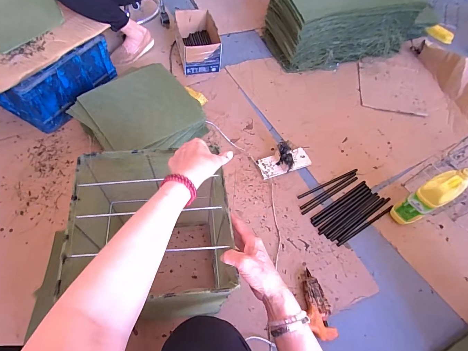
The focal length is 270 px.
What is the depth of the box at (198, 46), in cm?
126.9
